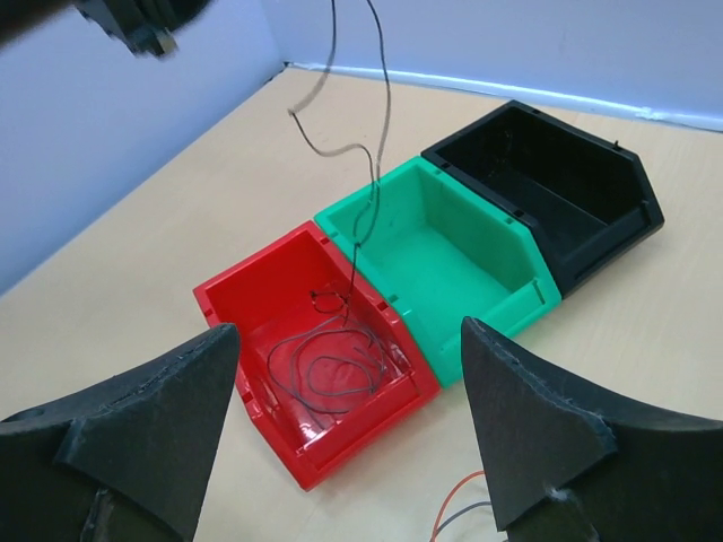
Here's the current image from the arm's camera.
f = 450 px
If you covered the left half of this photo with your hand, would most of the black plastic bin @ column 578, row 189 still be visible? Answer: yes
Suppose the image is cut down the middle and the two halves trade places. Would the black plastic bin @ column 578, row 189 then sit in the right-hand half? Answer: no
